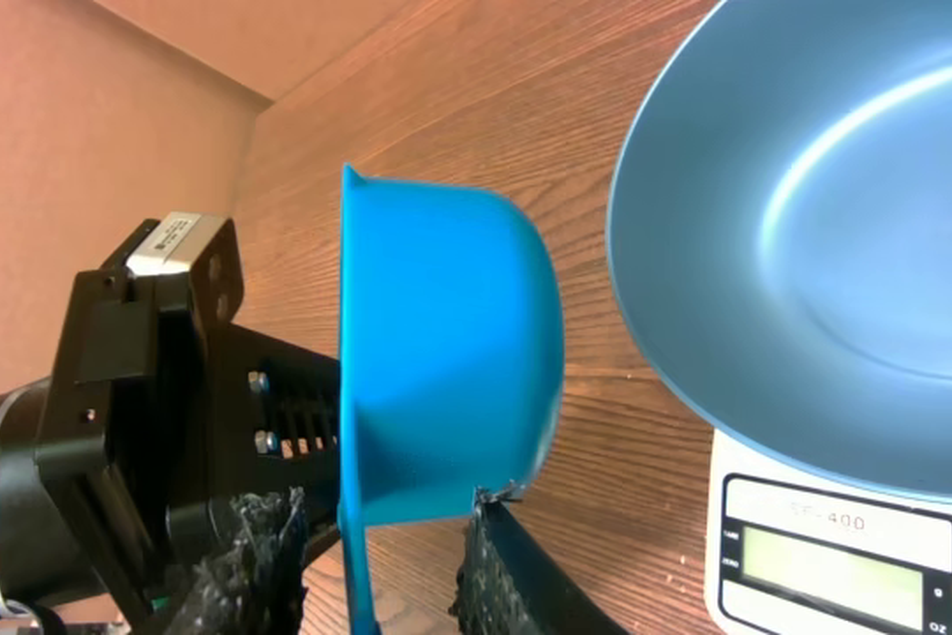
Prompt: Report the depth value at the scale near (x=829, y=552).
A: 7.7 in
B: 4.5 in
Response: A: 7.7 in

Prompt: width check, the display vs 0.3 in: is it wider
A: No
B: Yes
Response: B: Yes

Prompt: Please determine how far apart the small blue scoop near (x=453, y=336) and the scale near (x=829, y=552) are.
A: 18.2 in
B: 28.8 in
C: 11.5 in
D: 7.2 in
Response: D: 7.2 in

